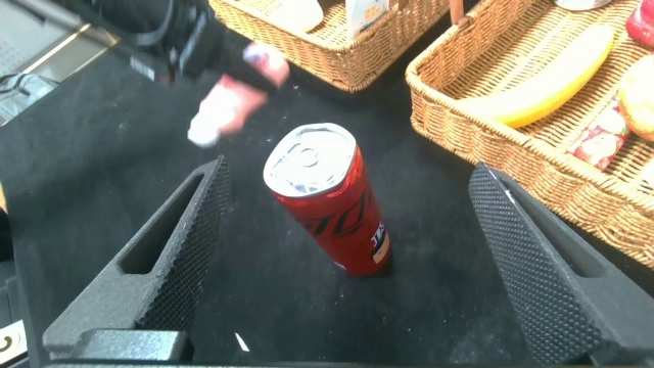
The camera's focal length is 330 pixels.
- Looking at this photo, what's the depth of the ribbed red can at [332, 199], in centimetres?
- 19cm.
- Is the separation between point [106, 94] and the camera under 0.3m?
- No.
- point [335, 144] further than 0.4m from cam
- No.
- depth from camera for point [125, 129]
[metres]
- 0.53m.
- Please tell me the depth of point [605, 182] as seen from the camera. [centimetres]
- 22cm.
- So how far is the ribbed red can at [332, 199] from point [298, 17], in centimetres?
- 40cm.
